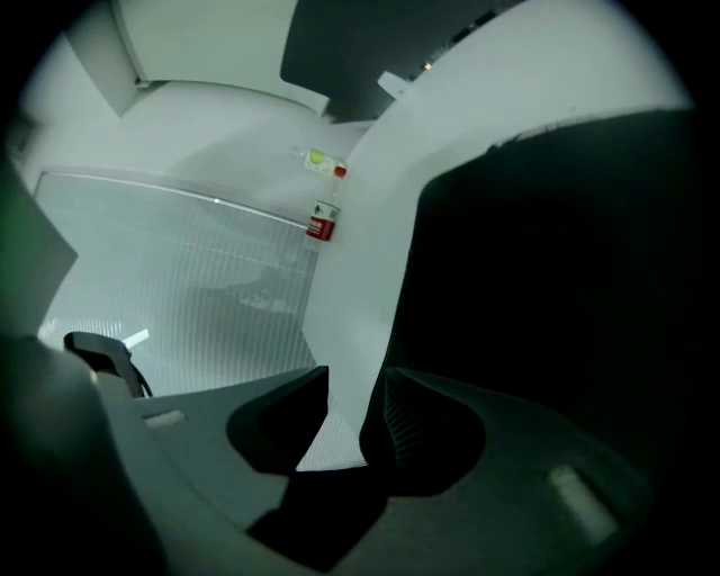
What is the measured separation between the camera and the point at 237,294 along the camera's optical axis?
1.555ft

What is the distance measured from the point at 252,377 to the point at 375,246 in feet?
2.044

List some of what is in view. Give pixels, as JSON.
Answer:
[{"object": "dark desk mat", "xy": [563, 259]}]

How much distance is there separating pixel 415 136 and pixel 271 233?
18.82 inches

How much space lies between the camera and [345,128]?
1.664 feet

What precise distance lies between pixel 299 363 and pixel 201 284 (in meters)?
0.429

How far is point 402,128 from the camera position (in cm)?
21.6

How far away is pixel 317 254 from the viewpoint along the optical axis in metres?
0.565

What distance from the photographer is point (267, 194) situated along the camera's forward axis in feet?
1.518

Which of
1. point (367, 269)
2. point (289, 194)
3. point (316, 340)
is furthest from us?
point (289, 194)

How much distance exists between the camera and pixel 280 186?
1.551ft

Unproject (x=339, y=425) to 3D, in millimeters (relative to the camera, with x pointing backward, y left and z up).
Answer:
(-589, 79, -585)

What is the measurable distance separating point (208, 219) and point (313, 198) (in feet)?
1.130

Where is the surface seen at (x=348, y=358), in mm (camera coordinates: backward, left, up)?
(-259, 16, -116)

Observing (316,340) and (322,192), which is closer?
(316,340)

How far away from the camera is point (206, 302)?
1.412ft

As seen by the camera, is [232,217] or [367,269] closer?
[367,269]

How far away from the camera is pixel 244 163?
41.1 centimetres
